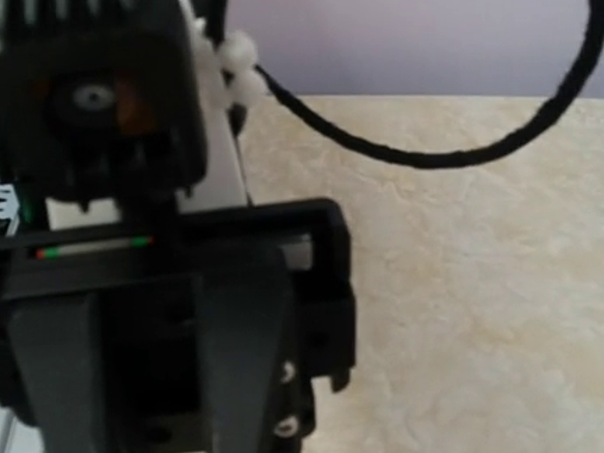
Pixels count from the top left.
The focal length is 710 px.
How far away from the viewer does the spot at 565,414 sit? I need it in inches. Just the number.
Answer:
17.5
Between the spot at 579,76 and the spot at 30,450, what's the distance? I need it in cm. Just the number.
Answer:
37.7
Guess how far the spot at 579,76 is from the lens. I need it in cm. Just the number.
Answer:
19.4
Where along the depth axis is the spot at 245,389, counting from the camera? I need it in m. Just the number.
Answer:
0.142
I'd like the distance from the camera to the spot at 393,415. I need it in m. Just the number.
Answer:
0.444
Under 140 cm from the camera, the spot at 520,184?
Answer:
Yep
